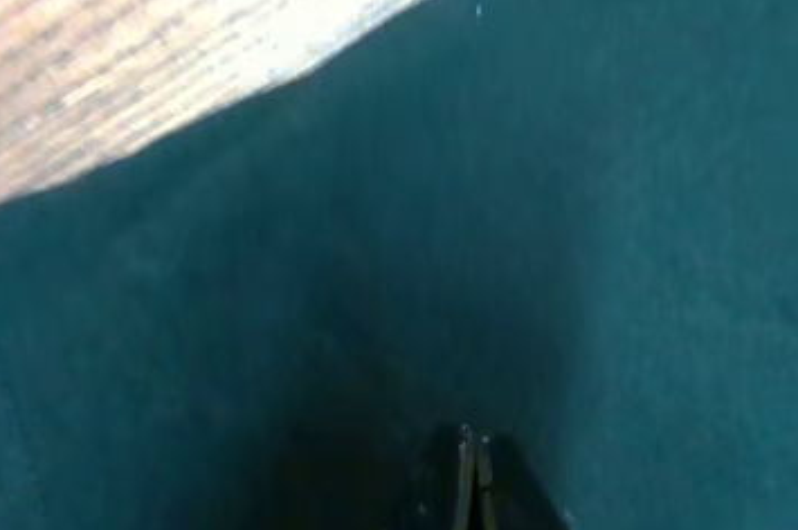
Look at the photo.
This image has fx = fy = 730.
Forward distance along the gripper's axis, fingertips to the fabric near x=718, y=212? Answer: 55 mm.
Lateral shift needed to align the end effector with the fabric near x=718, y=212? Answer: 47 mm to the right or so.
